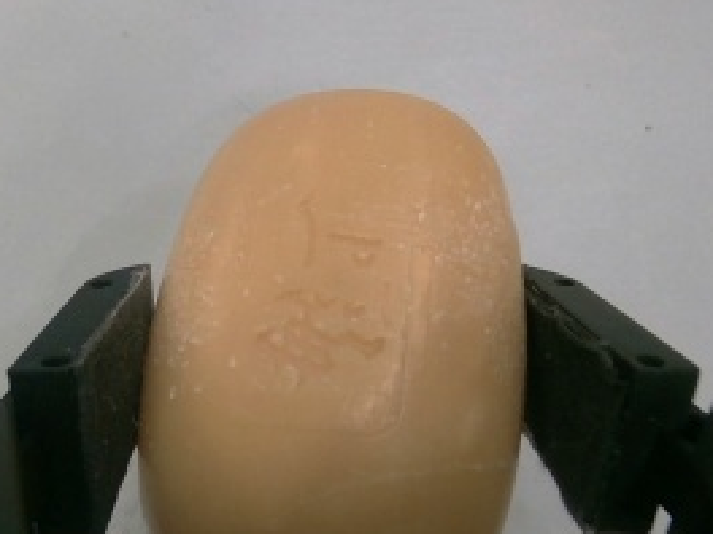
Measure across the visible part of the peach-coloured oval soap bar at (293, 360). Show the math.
True size ~ 5.5 cm
Endpoints: (150, 350), (522, 378)
Size in pixels = sqrt((522 - 150)**2 + (378 - 350)**2) = 373 px
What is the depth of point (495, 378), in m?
0.08
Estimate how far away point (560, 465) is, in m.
0.09
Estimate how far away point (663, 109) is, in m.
0.16
